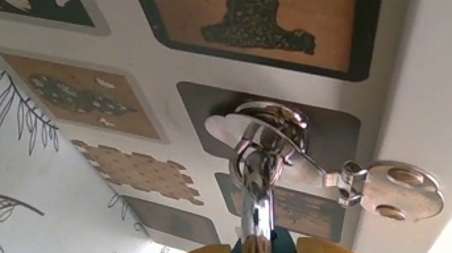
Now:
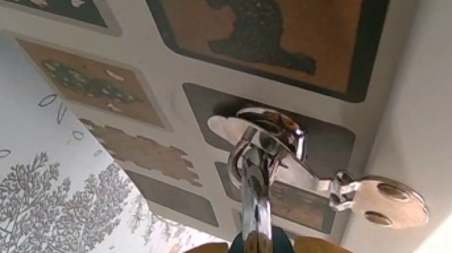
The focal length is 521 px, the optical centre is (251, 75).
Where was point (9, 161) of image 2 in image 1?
out of view
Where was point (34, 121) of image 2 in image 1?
[105, 224]
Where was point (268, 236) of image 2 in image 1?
moved
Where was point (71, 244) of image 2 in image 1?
out of view
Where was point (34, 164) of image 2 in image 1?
out of view
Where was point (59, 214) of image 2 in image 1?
out of view
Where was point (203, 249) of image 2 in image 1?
on the gripper
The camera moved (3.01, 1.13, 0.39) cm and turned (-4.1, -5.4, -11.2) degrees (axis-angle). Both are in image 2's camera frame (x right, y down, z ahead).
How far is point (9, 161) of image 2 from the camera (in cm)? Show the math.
Same point in image 1: out of view, so can't triangulate
Depth by eye ≈ 15.2 cm
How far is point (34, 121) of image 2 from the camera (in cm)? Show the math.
Same point in image 1: (105, 224)
Lens distortion: small
Without the rotation = (105, 224) rotated by (4.1, 5.4, 11.2) degrees = (137, 157)
Parallax in x = 137 - 34 = 103 px
Pixels from centre = 137 - 251 = -114 px
Depth = (focal length · move right - pixels from centre · move ahead) / parallax = (521 · 3.01 - (-114) · 0.39) / 103 = (1568.21 - (-44.46)) / 103 = 1612.67 / 103 = 15.7 cm
